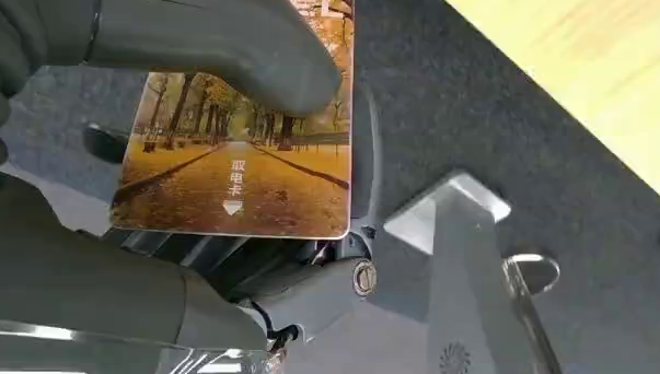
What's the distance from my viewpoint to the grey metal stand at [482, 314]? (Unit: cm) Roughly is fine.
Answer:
114
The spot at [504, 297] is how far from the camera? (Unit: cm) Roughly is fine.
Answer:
119
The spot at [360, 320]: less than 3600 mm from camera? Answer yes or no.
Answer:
yes
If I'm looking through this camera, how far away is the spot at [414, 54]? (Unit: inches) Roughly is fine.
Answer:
44
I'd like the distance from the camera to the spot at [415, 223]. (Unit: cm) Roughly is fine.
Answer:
153
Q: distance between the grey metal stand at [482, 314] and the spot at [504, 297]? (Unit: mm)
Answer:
90
